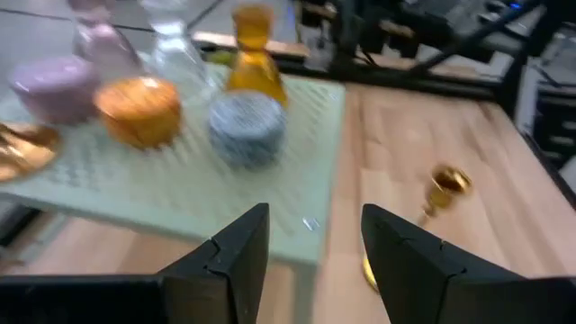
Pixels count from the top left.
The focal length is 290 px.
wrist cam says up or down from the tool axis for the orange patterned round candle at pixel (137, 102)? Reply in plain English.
Go up to aim at the orange patterned round candle at pixel (137, 102).
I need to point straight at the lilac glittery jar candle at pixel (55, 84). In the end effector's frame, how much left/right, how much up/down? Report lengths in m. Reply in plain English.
In the end effector's frame, pointing the fingers straight at the lilac glittery jar candle at pixel (55, 84) calls for a shift of 0.205 m to the left and 0.036 m up.
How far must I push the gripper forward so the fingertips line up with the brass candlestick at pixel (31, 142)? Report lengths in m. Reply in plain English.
The brass candlestick at pixel (31, 142) is 0.120 m ahead.
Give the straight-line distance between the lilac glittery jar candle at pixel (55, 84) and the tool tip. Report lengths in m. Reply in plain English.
Close to 0.256 m.
